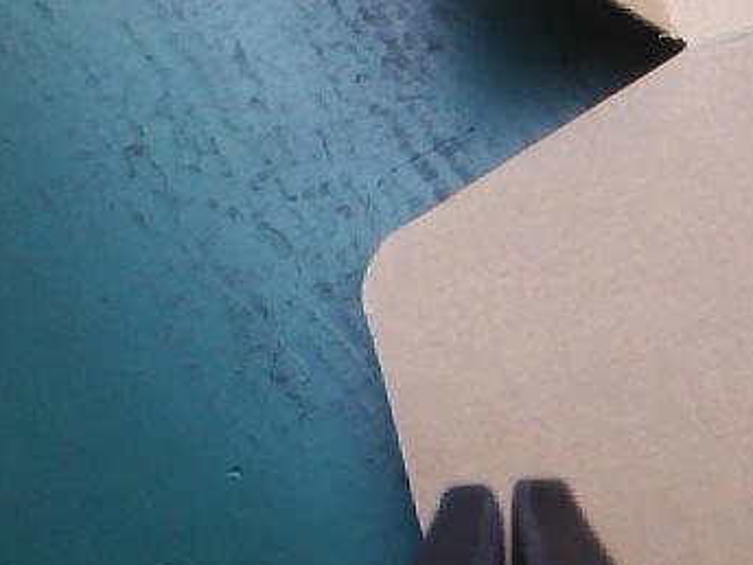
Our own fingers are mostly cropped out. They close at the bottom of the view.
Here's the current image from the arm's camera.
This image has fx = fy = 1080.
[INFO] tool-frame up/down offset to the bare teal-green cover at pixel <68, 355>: down 0.05 meters
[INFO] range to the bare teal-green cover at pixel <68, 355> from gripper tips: 0.21 meters
